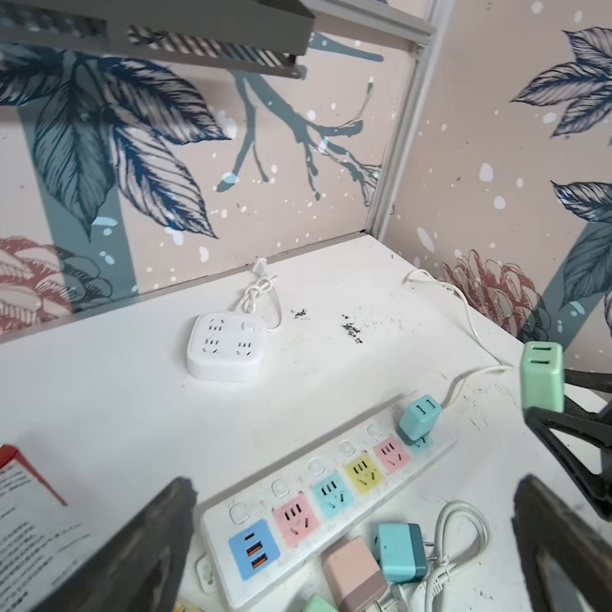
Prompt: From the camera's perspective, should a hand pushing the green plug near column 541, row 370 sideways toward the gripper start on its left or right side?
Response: Right

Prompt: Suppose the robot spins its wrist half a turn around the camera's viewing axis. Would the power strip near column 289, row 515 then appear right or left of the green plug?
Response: Right

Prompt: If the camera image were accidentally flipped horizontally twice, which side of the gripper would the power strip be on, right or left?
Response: Left

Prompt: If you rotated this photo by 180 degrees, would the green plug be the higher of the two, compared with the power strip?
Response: No

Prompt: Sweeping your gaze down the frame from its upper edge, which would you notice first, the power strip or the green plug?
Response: The green plug

